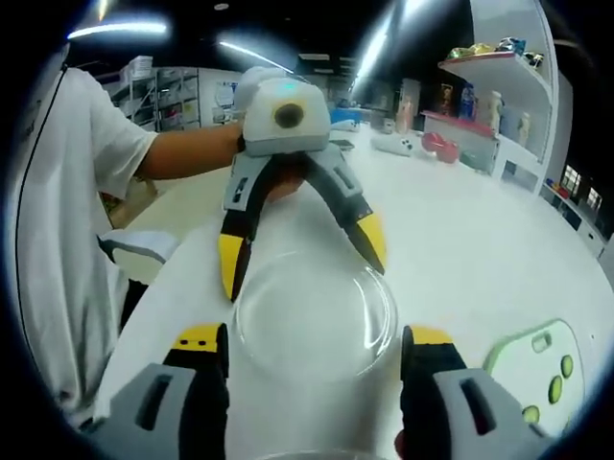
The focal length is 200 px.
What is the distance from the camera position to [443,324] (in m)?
0.119

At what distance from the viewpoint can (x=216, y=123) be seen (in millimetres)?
4938

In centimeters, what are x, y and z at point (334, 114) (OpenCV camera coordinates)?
(9.0, -62.0, 95.4)

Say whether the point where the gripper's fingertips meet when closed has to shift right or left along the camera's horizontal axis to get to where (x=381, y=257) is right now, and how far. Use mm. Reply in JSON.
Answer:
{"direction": "right", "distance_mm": 38}

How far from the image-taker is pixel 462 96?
0.590 metres

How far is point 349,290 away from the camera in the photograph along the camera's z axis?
149 millimetres

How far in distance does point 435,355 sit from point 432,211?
23.7 cm

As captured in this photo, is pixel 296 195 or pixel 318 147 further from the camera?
pixel 296 195

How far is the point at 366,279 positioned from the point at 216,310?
12.0 cm

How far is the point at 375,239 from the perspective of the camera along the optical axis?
15.4cm

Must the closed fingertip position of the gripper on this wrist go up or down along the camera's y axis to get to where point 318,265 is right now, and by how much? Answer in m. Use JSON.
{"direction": "up", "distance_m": 0.025}

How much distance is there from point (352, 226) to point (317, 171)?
61 millimetres

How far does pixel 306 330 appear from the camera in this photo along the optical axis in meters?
0.121

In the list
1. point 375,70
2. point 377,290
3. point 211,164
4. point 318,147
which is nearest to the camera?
point 377,290

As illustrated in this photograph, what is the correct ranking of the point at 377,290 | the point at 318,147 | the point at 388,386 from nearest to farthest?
the point at 388,386
the point at 377,290
the point at 318,147

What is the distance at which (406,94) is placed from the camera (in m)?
4.704

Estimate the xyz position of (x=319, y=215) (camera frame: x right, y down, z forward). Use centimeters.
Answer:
(0.3, -1.8, 23.3)

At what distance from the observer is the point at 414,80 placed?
435.0cm

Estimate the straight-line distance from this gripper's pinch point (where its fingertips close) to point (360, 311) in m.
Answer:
0.020

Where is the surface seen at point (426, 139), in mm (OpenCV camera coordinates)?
(321, -268, 491)

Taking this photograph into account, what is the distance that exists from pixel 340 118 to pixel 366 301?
1043 mm

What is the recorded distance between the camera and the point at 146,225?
151.1 centimetres

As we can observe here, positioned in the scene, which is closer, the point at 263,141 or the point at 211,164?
the point at 263,141

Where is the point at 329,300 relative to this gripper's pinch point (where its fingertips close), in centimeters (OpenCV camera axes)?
(-0.2, -0.4, 1.4)

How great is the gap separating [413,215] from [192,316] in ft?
0.874

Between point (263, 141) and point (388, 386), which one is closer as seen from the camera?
point (388, 386)

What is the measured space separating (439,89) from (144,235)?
4.725 ft
